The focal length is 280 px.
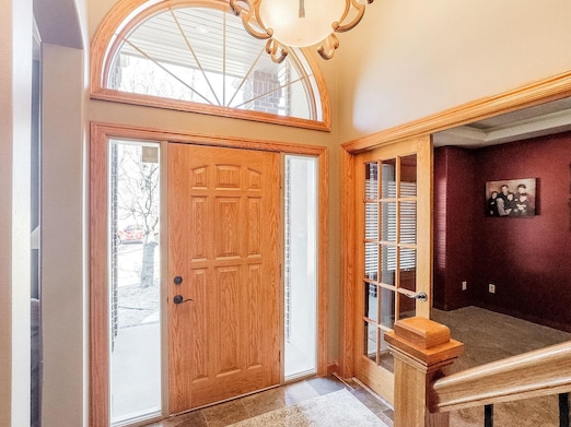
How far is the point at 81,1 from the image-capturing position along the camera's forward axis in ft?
5.18

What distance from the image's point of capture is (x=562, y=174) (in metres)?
3.86

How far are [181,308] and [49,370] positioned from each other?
2.70 feet

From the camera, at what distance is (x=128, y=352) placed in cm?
279

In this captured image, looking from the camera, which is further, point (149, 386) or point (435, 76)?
point (149, 386)

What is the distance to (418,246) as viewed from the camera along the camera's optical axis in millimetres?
2144

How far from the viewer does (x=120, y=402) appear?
83.6 inches

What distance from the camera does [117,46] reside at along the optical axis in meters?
2.05

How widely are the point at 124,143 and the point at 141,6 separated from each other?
3.33 feet

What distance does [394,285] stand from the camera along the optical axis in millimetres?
2348

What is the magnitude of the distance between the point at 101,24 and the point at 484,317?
18.2ft

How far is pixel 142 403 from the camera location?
2.13m

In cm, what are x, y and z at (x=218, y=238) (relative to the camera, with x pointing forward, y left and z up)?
(227, 55, -21)

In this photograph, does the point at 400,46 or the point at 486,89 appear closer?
the point at 486,89

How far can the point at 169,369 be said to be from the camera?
6.79ft

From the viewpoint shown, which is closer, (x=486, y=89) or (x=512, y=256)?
(x=486, y=89)

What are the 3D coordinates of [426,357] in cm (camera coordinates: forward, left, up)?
(77, -38, -39)

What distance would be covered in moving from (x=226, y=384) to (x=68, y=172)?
6.40ft

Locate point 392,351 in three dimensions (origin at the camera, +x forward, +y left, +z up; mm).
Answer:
(888, -329, -432)

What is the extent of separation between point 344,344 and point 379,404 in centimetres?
52

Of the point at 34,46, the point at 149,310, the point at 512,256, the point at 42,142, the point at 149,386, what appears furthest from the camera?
the point at 512,256

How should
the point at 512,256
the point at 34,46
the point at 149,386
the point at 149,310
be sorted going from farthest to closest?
the point at 512,256, the point at 149,310, the point at 149,386, the point at 34,46

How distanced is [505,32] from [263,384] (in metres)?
2.93
